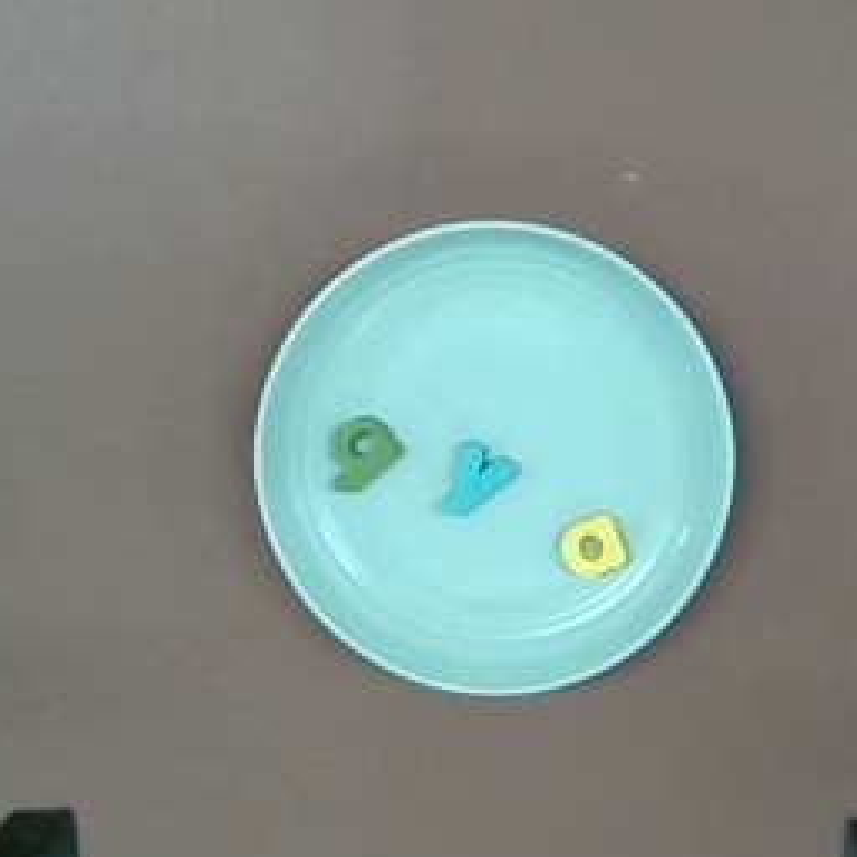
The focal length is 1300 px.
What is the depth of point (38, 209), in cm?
55.5
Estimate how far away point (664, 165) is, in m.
0.542
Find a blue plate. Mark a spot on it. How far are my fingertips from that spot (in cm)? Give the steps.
Where the fingertips would meet: pixel (472, 848), depth ≈ 16.4 cm
Blue plate: pixel (500, 339), depth ≈ 54.6 cm
Ahead = object depth − fingertip depth = 54.6 − 16.4 = 38.2 cm
Right of the fingertips ≈ -1.3 cm
Down from the fingertips ≈ -7.5 cm
Straight-line distance = √(ahead² + right² + down²) = √(38.2² + (-1.3)² + (-7.5)²) = 39.0 cm
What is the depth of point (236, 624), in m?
0.572
